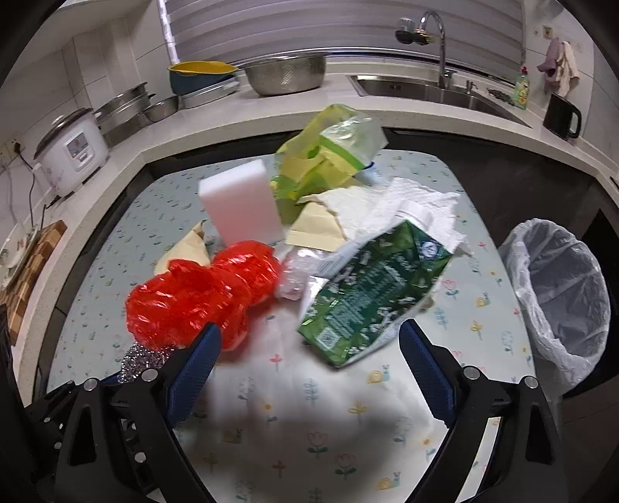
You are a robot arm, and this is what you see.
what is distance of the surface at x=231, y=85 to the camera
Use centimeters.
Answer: 67.6 centimeters.
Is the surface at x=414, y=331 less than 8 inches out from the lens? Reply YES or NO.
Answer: YES.
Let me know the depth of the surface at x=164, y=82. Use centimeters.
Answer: 70.3 centimeters.
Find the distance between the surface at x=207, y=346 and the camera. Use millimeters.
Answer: 92 millimeters.
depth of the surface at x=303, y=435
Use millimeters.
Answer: 156 millimeters.
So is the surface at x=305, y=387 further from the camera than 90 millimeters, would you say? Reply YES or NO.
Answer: YES.
